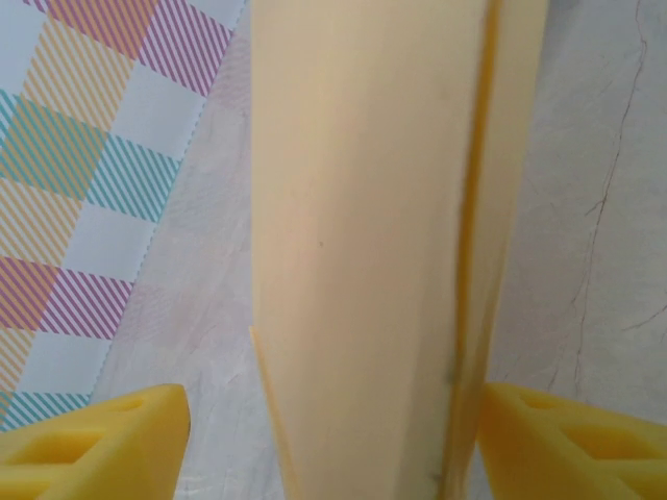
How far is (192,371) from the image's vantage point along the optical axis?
0.338 m

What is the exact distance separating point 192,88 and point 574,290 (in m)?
0.493

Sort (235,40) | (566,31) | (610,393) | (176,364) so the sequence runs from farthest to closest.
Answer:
(235,40) > (176,364) > (566,31) > (610,393)

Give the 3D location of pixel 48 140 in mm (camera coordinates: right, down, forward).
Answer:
(-307, -122, 445)

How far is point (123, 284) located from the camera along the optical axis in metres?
0.539

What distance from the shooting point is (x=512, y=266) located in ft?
0.530

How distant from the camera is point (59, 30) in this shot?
1.377 ft

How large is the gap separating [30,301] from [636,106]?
590mm

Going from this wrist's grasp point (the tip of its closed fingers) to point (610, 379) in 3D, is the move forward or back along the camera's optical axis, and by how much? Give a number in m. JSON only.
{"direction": "forward", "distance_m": 0.036}

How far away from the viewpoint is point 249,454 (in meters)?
0.255

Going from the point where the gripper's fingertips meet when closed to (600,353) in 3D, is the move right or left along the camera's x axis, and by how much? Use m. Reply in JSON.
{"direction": "right", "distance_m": 0.088}

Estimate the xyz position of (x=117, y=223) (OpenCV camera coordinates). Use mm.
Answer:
(-264, -35, 511)

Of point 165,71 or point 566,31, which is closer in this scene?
point 566,31

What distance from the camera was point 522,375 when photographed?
0.487 ft

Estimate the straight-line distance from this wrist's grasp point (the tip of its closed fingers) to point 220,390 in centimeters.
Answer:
23.1

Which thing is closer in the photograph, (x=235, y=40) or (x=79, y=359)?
(x=235, y=40)

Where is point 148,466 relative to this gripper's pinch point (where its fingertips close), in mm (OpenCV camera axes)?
(-34, 5, -18)

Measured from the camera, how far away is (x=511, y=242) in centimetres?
16.3

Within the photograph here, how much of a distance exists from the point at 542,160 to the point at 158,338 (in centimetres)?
37.6

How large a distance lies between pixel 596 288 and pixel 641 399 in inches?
1.42

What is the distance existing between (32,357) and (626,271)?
615mm

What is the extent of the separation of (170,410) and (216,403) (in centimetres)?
23.4

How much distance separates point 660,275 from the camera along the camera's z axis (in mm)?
126

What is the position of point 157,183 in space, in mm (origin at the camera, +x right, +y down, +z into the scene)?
(-217, -86, 521)

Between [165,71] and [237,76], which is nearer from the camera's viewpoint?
[237,76]

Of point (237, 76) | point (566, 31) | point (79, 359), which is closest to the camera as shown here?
point (566, 31)

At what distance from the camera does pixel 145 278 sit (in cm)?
48.5
